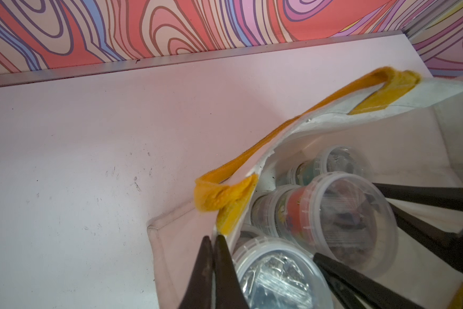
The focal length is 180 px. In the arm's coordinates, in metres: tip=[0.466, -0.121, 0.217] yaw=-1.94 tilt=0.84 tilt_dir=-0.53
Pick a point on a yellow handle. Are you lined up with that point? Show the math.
Yellow handle: pixel (215, 197)
Where the gripper would land if lowered straight down: (186, 227)
Gap right in the image ≈ 0.001 m
Gap up in the image ≈ 0.024 m
Image right, in the arm's axes = (cos(yaw), sin(yaw)) = (cos(-1.94), sin(-1.94)) = (-0.361, -0.933)
Image up, in the arm's axes = (-sin(yaw), cos(yaw)) = (0.933, -0.361)
Move = gap right × image right + gap up × image up = 0.001 × (-0.361, -0.933) + 0.024 × (0.933, -0.361) = (0.022, -0.010) m
Target = tip + move = (0.466, -0.121) + (0.022, -0.010) = (0.488, -0.131) m
Length of the move = √(0.022² + (-0.010)²) = 0.024 m
Lined up (within 0.02 m)? 0.024 ≥ 0.02, so no
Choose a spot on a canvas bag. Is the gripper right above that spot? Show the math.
Canvas bag: pixel (390, 92)
Where the gripper would land if lowered straight down: (186, 227)
Gap right in the image ≈ 0.138 m
Gap up in the image ≈ 0.100 m
Image right, in the arm's axes = (cos(yaw), sin(yaw)) = (cos(-1.94), sin(-1.94)) = (-0.361, -0.933)
Image up, in the arm's axes = (-sin(yaw), cos(yaw)) = (0.933, -0.361)
Move = gap right × image right + gap up × image up = 0.138 × (-0.361, -0.933) + 0.100 × (0.933, -0.361) = (0.043, -0.165) m
Target = tip + move = (0.466, -0.121) + (0.043, -0.165) = (0.509, -0.286) m
Length of the move = √(0.043² + (-0.165)²) = 0.171 m
Lined up (within 0.02 m)? 0.171 ≥ 0.02, so no
